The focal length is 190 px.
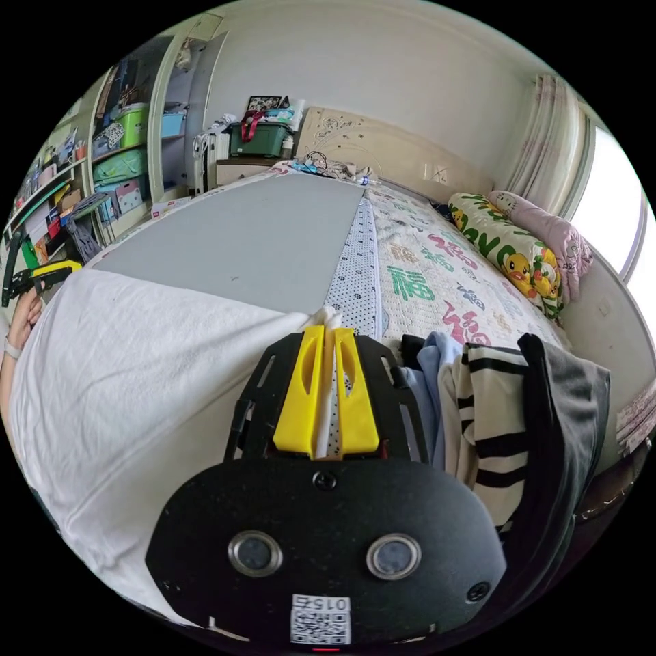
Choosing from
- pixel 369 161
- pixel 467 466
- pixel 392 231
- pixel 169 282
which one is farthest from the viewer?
pixel 369 161

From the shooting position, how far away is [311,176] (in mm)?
937

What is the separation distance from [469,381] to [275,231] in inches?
14.87

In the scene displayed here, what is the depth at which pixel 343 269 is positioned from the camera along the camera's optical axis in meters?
0.308

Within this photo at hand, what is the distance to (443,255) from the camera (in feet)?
1.671

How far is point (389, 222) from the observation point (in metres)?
0.578

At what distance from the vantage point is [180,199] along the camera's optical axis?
3.725 ft

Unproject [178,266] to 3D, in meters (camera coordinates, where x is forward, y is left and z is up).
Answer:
(0.215, 0.212, 0.092)

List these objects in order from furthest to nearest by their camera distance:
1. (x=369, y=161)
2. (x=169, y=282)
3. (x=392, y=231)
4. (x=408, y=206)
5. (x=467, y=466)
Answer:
(x=369, y=161) → (x=408, y=206) → (x=392, y=231) → (x=169, y=282) → (x=467, y=466)

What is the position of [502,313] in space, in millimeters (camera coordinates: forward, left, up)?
(387, -460, 48)

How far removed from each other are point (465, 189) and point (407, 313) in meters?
2.157

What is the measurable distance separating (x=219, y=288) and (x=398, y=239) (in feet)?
1.554

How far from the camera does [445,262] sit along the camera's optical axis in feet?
1.556

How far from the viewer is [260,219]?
360mm

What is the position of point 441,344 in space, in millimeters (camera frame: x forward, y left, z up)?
(196, -126, -14)

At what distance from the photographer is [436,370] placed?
177mm

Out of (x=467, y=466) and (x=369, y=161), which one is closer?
(x=467, y=466)

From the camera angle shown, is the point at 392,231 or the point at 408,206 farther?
the point at 408,206

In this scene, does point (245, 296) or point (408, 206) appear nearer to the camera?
point (245, 296)

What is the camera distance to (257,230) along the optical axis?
321mm

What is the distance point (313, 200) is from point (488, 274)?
69.3 centimetres

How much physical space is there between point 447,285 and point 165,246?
0.562 m

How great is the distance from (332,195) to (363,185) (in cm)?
65.7
